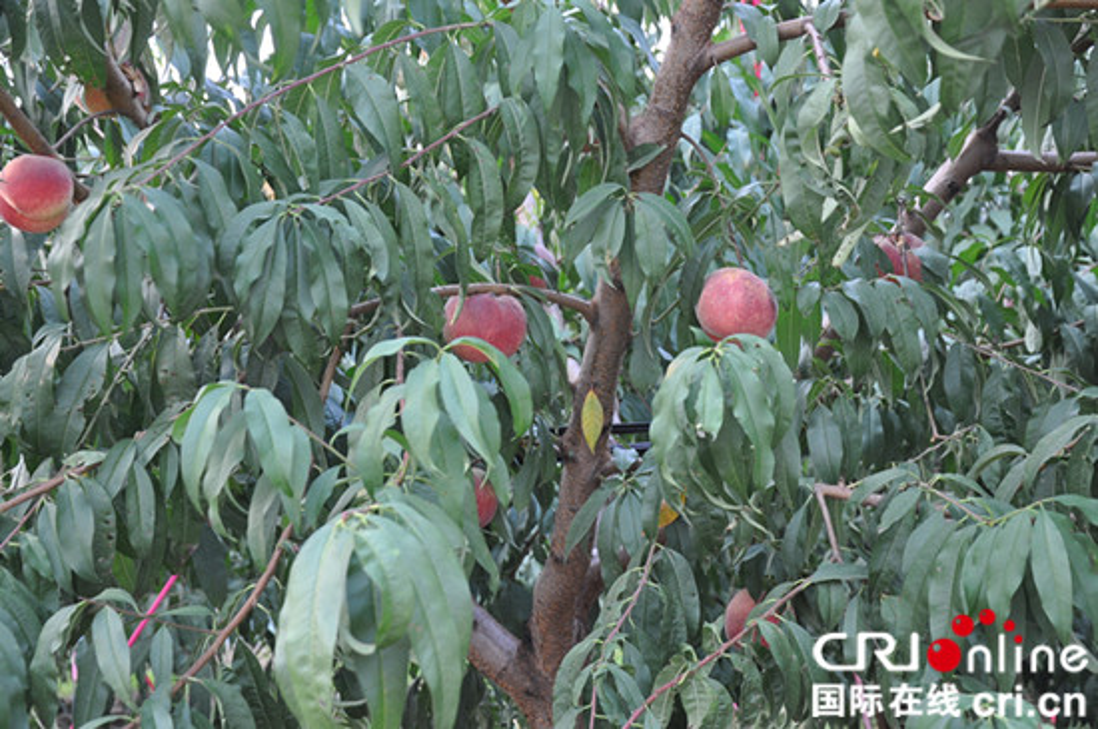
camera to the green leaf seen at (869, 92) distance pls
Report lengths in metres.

It's 1.375 metres away.

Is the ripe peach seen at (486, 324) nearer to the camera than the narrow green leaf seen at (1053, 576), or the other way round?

That would be the narrow green leaf.

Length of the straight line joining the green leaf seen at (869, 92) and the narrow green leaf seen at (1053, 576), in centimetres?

Straight line: 50.8 centimetres.

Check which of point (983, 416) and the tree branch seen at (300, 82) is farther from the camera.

Point (983, 416) is further away.

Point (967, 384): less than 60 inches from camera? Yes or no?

no

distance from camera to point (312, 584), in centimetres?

I'd say 131.8 centimetres.

